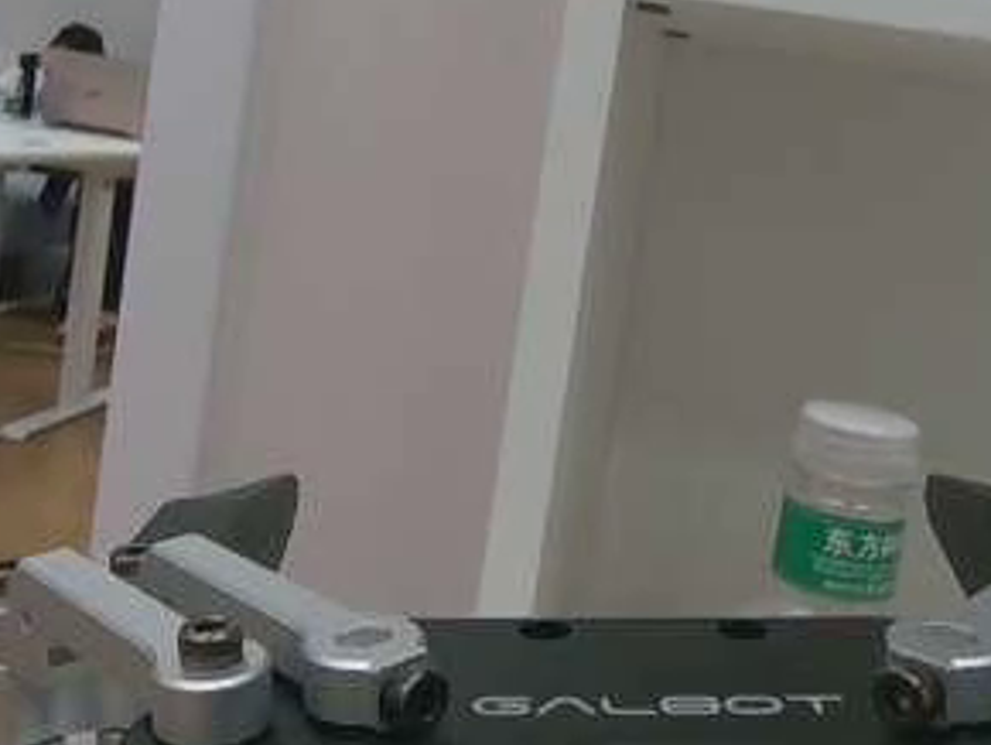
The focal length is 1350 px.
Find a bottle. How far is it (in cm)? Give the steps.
Position in the image: (856, 456)
Opposite edges: (780, 502), (904, 527)
Apparent size = sqrt((904 - 780)^2 + (527 - 502)^2) = 126 px
Physical size: about 4.0 cm
Distance = focal length * physical size / apparent size = 1350 * 4.0 / 126 = 42.9 cm
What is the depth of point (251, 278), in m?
0.697
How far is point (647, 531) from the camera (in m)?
0.663
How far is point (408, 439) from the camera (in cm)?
68.8
